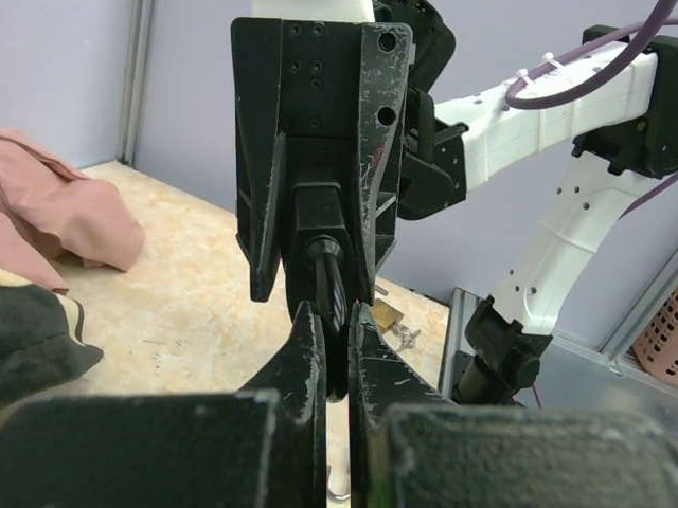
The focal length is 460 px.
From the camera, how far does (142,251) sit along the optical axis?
0.668m

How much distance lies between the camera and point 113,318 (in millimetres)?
534

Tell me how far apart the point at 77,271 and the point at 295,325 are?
56.5cm

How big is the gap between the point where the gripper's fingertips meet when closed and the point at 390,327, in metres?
0.551

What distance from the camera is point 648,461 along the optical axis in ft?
0.101

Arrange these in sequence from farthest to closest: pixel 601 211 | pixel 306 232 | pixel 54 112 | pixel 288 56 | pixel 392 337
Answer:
pixel 54 112, pixel 392 337, pixel 601 211, pixel 288 56, pixel 306 232

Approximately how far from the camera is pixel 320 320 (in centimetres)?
12.5

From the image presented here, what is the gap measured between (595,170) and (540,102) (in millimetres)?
135

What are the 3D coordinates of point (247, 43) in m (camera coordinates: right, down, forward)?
(-0.038, -0.088, 0.191)

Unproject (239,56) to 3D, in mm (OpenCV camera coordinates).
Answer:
(-41, -83, 191)

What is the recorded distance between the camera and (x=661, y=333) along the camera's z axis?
0.796 metres

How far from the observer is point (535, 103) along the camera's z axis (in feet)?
1.117

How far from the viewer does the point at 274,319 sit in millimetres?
628

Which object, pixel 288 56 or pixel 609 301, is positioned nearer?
pixel 288 56

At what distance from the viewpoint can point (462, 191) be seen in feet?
1.123

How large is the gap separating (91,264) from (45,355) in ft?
0.861

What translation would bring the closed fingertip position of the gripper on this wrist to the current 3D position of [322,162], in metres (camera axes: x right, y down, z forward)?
(-0.008, -0.062, 0.064)

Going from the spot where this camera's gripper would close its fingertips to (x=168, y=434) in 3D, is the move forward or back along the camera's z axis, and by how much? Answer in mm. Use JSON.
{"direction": "back", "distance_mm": 117}

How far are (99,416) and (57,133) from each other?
3.000 ft

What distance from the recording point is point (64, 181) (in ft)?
2.055

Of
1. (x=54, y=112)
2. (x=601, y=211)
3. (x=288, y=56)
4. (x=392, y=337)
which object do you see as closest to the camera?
(x=288, y=56)

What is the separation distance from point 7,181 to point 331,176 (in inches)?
19.93

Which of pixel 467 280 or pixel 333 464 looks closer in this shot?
pixel 333 464

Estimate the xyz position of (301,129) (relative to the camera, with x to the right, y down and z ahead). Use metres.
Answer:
(-0.017, -0.058, 0.213)

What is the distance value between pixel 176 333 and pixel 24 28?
19.95 inches

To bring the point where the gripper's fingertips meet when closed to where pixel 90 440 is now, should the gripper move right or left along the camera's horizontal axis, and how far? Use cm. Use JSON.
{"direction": "left", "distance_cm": 1.8}

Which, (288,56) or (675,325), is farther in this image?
(675,325)
